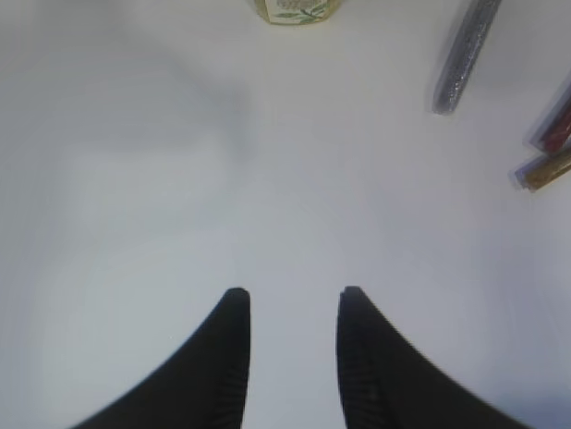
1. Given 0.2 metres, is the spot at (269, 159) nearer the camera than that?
No.
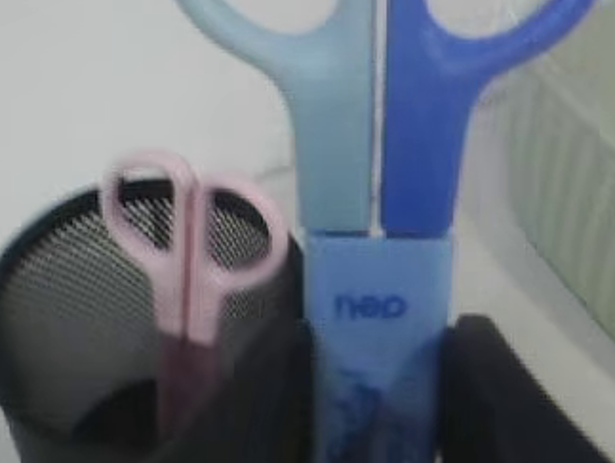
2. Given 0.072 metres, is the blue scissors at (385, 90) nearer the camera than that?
No.
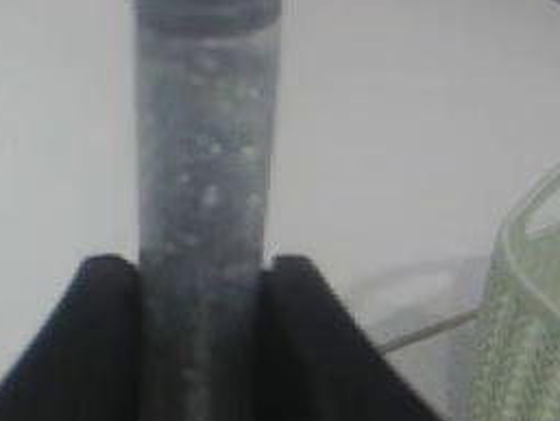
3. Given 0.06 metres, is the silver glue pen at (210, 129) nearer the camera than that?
No.
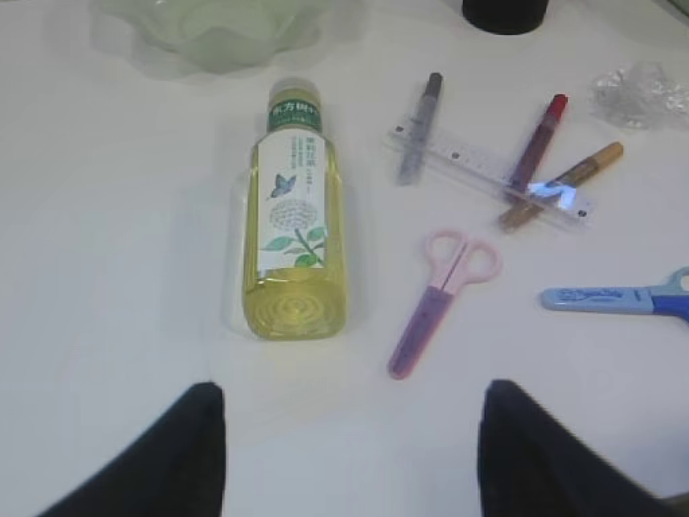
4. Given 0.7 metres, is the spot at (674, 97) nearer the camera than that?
Yes.
